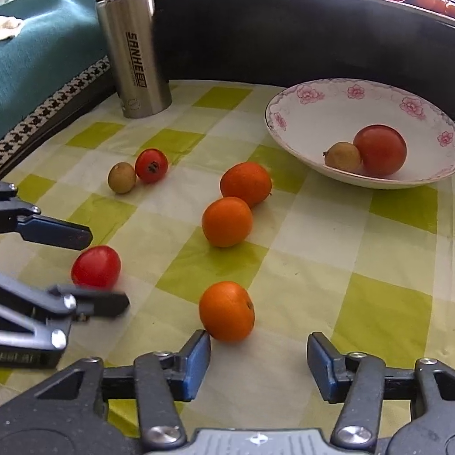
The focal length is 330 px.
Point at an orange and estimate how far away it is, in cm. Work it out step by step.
Position in the image: (227, 311)
Endpoints: (199, 316), (254, 308)
Size in the image = sqrt((254 - 199)^2 + (316 - 308)^2) = 56 px
True size: about 2.7 cm
Distance from the camera = focal length * true size / size in the image = 330 * 2.7 / 56 = 15.9 cm
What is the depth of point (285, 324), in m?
0.18
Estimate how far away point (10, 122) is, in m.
0.27
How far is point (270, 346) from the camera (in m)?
0.17
